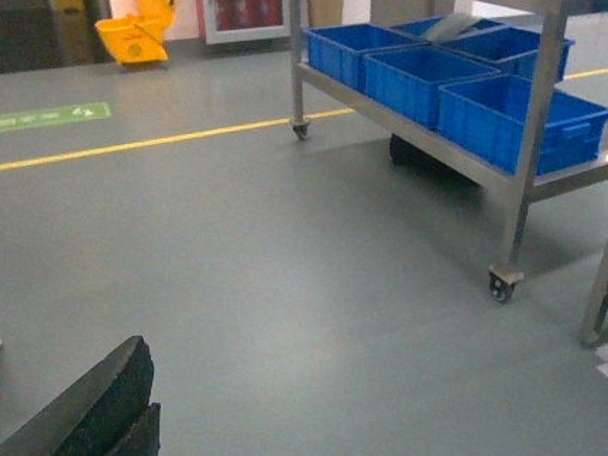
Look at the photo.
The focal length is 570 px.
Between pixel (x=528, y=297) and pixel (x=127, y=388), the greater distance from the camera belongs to pixel (x=528, y=297).
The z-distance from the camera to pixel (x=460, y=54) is 2.18 meters.
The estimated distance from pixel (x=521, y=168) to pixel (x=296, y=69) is 1.41 meters.
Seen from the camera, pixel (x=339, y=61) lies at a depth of 2.34 meters.
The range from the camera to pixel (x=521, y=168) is 1.49 meters.
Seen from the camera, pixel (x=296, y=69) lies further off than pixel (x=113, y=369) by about 2.54 meters.
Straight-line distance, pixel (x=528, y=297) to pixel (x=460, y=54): 1.01 meters.
